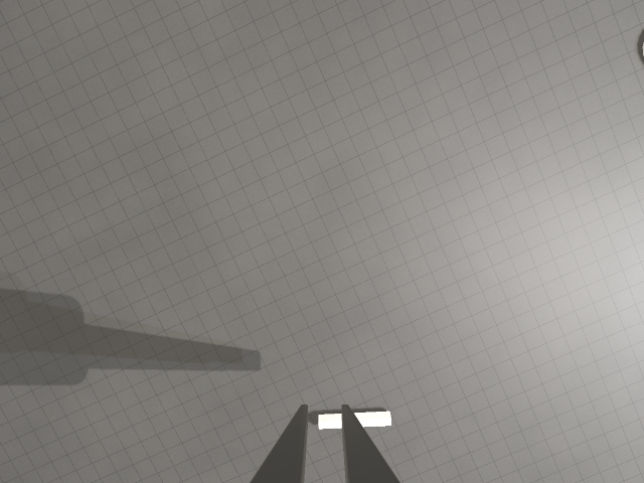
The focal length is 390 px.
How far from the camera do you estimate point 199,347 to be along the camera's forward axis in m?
0.171

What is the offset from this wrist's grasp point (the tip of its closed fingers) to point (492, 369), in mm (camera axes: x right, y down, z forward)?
(74, -3, 37)

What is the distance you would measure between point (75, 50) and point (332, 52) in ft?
0.343

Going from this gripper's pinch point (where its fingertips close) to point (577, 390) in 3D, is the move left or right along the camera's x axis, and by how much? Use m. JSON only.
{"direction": "right", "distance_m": 0.112}

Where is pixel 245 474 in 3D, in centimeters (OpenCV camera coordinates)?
(-3.5, 10.6, 17.6)

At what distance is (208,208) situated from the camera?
0.164 meters

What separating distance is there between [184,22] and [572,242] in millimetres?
185

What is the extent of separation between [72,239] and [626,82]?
23.9cm

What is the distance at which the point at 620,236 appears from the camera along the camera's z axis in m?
0.165

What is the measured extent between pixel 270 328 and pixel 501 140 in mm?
126

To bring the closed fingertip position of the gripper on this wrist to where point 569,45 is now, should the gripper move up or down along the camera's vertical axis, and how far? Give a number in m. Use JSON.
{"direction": "up", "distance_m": 0.139}

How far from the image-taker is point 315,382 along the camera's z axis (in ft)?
0.564

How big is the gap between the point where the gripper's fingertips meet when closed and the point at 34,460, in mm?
143

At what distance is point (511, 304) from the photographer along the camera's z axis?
168 millimetres

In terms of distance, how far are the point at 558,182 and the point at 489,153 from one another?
32 millimetres

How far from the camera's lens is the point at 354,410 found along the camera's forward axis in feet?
0.568

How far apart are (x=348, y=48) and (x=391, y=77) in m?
0.021

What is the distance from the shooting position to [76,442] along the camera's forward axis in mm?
175

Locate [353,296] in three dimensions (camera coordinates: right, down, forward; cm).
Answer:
(1.4, 2.4, 16.8)

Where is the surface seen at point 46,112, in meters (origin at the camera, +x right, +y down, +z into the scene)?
(-0.114, -0.053, 0.161)

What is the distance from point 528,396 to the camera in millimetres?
172

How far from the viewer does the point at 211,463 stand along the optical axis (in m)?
0.176
